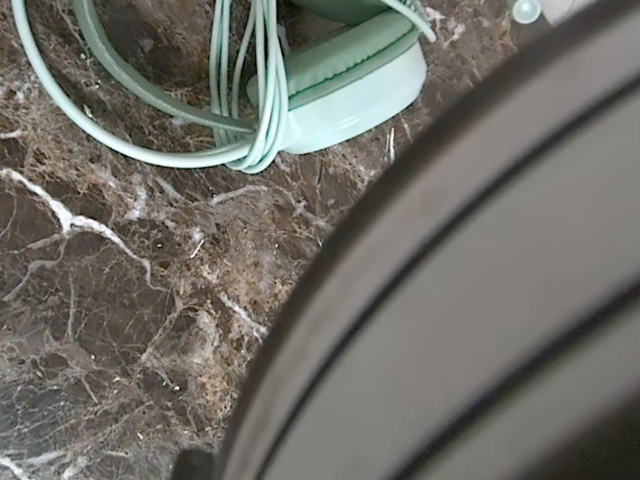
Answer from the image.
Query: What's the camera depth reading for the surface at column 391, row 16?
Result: It's roughly 12.3 in from the lens.
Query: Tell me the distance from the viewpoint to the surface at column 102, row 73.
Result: 12.3 in, roughly.
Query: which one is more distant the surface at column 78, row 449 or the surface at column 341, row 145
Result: The surface at column 341, row 145 is the more distant one.
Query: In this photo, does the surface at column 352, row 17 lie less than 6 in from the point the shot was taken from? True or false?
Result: false
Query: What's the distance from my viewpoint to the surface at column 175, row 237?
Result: Its depth is about 14.1 in.
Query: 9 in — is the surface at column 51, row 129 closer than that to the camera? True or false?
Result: false
